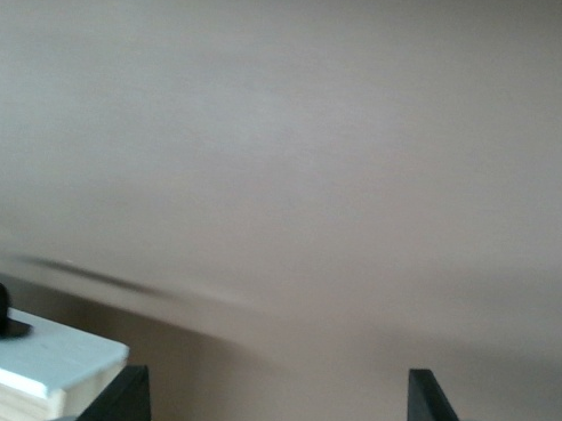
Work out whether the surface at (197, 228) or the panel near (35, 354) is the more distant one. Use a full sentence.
As for the surface at (197, 228) and the panel near (35, 354), the farther away is the surface at (197, 228).

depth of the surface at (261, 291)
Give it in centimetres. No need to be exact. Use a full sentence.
Seen from the camera, the surface at (261, 291) lies at a depth of 43 cm.

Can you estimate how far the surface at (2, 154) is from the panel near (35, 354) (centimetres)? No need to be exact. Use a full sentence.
Taking depth into account, the panel near (35, 354) and the surface at (2, 154) are 30 cm apart.

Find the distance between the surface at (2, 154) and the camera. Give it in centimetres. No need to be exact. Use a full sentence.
The distance between the lens and the surface at (2, 154) is 52 cm.

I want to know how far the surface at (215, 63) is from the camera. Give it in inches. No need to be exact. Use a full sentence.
Relative to the camera, the surface at (215, 63) sits at a depth of 17 in.

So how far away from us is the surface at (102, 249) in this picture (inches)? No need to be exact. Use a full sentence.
The estimated depth of the surface at (102, 249) from the camera is 19 in.

